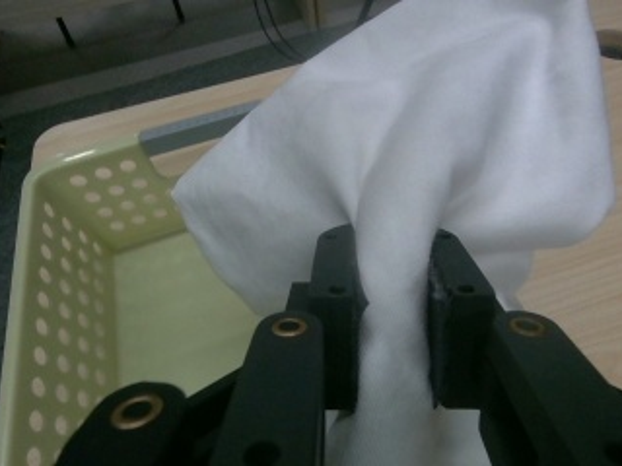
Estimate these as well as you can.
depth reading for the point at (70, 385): 8.7 inches
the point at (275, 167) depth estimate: 5.1 inches
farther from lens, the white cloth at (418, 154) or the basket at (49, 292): the basket
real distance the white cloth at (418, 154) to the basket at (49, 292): 8.6 inches
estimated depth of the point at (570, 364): 2.3 inches
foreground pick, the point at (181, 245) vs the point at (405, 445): the point at (405, 445)
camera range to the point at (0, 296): 44.9 inches
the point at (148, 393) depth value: 2.5 inches
